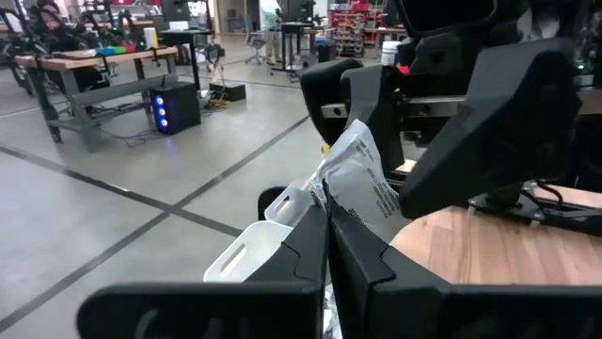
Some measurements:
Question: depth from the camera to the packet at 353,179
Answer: around 10.9 cm

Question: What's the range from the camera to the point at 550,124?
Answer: around 11.3 cm

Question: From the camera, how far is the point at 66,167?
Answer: around 262.8 cm

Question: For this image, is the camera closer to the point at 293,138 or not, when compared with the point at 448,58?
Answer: no

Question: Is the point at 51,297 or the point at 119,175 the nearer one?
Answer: the point at 51,297

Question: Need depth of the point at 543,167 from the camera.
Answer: around 12.2 cm

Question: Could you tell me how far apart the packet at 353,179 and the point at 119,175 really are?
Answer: around 282.6 cm

